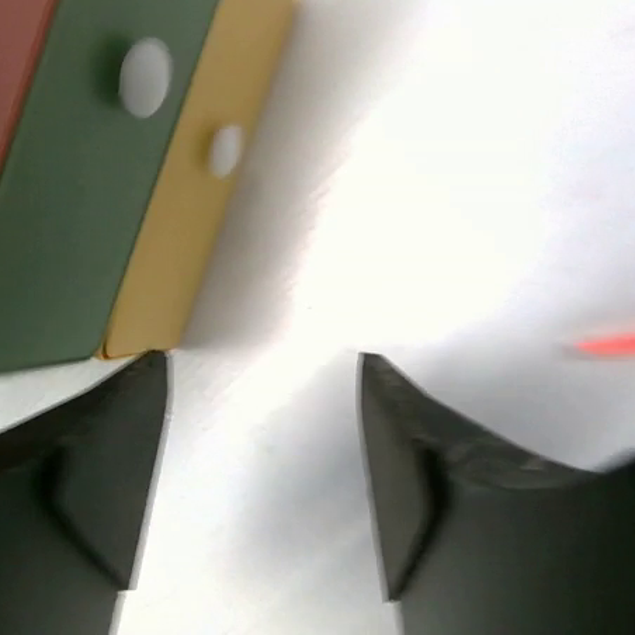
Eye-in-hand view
Operator: Checking: how far is the green drawer at pixel column 84, row 160 from my camera right now?
A) 16 centimeters
B) 26 centimeters
Robot: A
Operator: How far to the side of the end effector does the white knob at pixel column 146, row 69 lie?
A) 3 centimeters to the right
B) 3 centimeters to the left
Robot: B
Operator: Compute the distance along the gripper's forward axis from the finger tips to the white knob at pixel column 146, row 69.
A) 12 centimeters
B) 4 centimeters
C) 7 centimeters
D) 19 centimeters
Robot: C
Operator: In which lateral direction, left or right, does the green drawer at pixel column 84, row 160 sit relative to the gripper?
A) left
B) right
Robot: A
